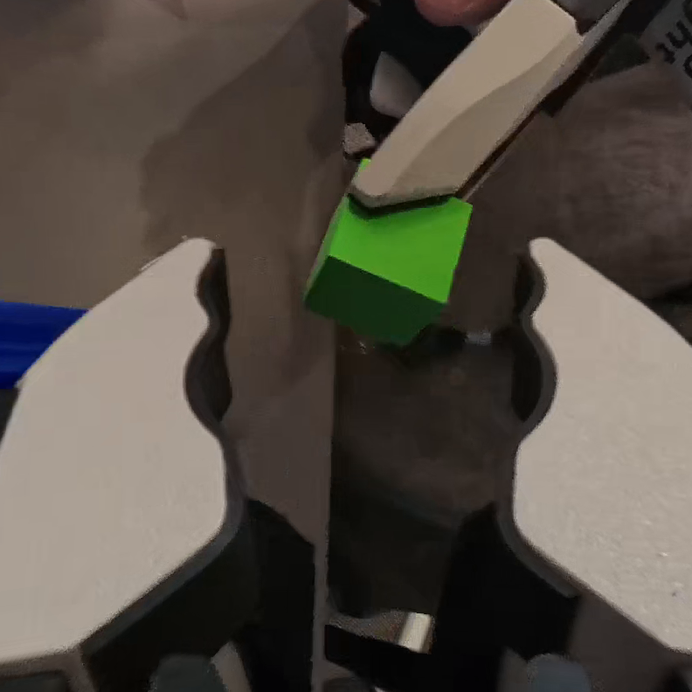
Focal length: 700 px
Q1. How far apart are point (330, 243) and point (564, 238) in real space, point to point?
A) 5.6 in
B) 11.7 in
A1. B

Q2. I want to know how far point (530, 29) is from the camera.
A) 10.1 in
B) 5.3 in
A2. B

Q3. Say the depth of point (564, 238).
A) 22.3 in
B) 15.6 in
C) 45.7 in
D) 31.9 in
A3. B

Q4. What's the camera's distance to point (6, 262)?
A) 10.9 in
B) 6.8 in
C) 17.7 in
A4. A

Q5. How far away does point (51, 73) sit from the point where this was shot?
A) 11.6 in
B) 19.5 in
C) 6.9 in
A5. A

Q6. Point (688, 131) and point (176, 305): which is further from the camera?
A) point (176, 305)
B) point (688, 131)
A6. B

Q7. How far from the camera would you say point (330, 243) is?
A) 3.6 in
B) 5.3 in
A7. B

Q8. If you stretched a string from point (176, 305) straight to point (688, 131), how long would it be?
A) 28.1 in
B) 14.7 in
C) 53.7 in
A8. B

